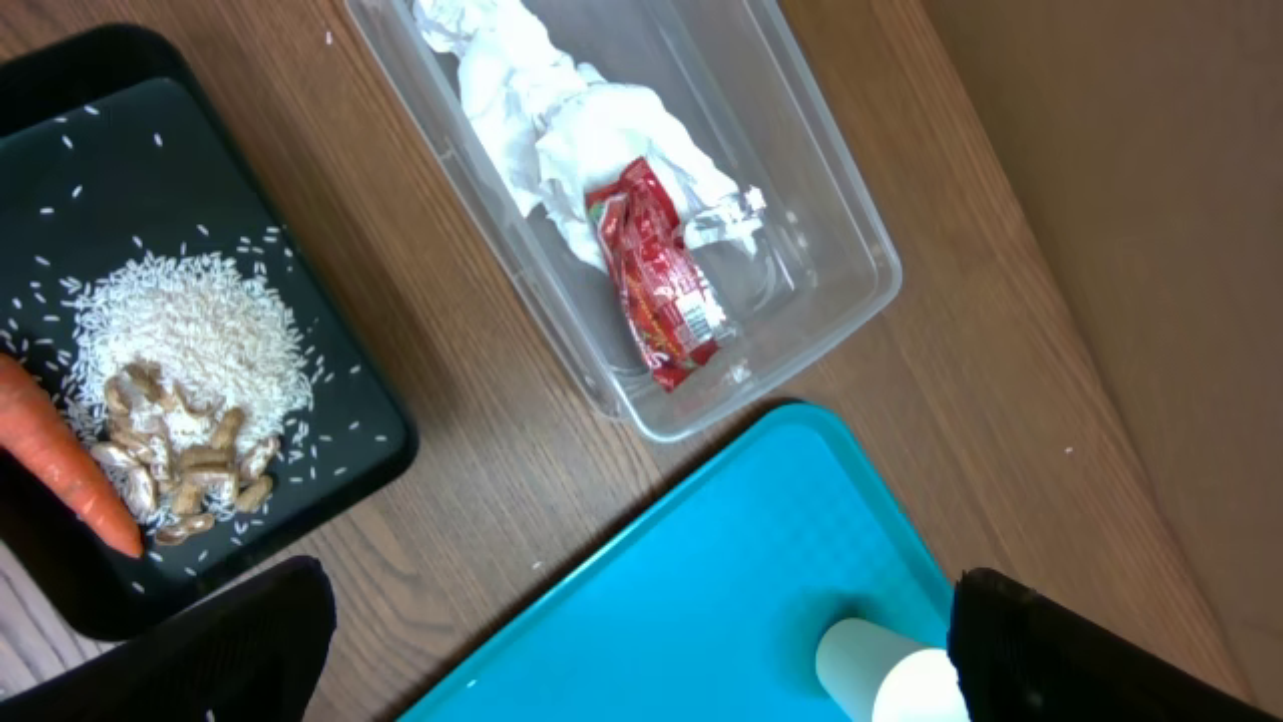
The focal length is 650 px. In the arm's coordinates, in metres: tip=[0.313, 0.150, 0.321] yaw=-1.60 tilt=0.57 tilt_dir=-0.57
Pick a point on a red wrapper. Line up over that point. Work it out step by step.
Red wrapper: at (674, 313)
Going straight down, the gripper lands at: (477, 428)
Error right in the image ≈ 0.112 m
Error up in the image ≈ 0.070 m
Image right, in the arm's axes = (cos(yaw), sin(yaw)) = (cos(-1.60), sin(-1.60)) = (-0.029, -1.000)
Image up, in the arm's axes = (-sin(yaw), cos(yaw)) = (1.000, -0.029)
Move = error right · image right + error up · image up = 0.112 · (-0.029, -1.000) + 0.070 · (1.000, -0.029) = (0.067, -0.114) m
Target = tip + move = (0.313, 0.150) + (0.067, -0.114) = (0.380, 0.036) m
Distance to move = √(0.067² + (-0.114)²) = 0.132 m
Lined up before the move (within 0.02 m)? 0.132 ≥ 0.02, so no
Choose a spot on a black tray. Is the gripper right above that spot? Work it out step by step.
Black tray: at (171, 183)
Going straight down, the gripper lands at: (477, 428)
Error right in the image ≈ -0.167 m
Error up in the image ≈ 0.137 m
Image right, in the arm's axes = (cos(yaw), sin(yaw)) = (cos(-1.60), sin(-1.60)) = (-0.029, -1.000)
Image up, in the arm's axes = (-sin(yaw), cos(yaw)) = (1.000, -0.029)
Move = error right · image right + error up · image up = -0.167 · (-0.029, -1.000) + 0.137 · (1.000, -0.029) = (0.142, 0.163) m
Target = tip + move = (0.313, 0.150) + (0.142, 0.163) = (0.455, 0.313) m
Distance to move = √(0.142² + 0.163²) = 0.216 m
Lined up (within 0.02 m)? 0.216 ≥ 0.02, so no
